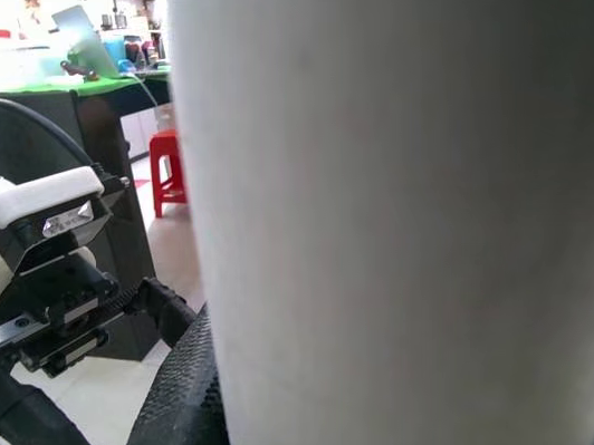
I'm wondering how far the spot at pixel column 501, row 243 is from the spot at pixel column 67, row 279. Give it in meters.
0.241
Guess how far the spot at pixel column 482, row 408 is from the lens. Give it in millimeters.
55
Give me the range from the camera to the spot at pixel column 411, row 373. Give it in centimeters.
5.3
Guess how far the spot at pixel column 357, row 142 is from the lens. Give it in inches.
1.7
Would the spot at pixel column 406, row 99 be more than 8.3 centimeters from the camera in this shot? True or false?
False
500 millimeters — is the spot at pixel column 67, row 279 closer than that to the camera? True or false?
True
